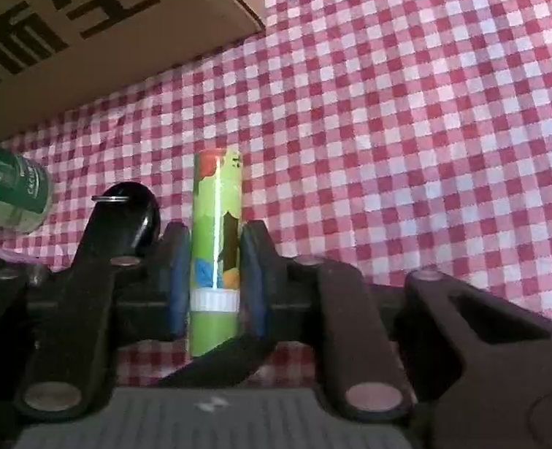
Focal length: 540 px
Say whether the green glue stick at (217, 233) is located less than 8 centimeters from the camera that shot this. No
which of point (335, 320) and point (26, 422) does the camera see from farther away Probably point (335, 320).
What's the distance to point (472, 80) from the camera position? Approximately 16.4 centimeters.
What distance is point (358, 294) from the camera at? 9.3 centimeters.
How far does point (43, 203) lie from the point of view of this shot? Looks like 22.6 centimeters.
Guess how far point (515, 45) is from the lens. I'd say 16.0 centimeters.
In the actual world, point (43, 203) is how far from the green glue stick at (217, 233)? Close to 11.6 centimeters.
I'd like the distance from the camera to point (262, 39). 20.0 centimeters.
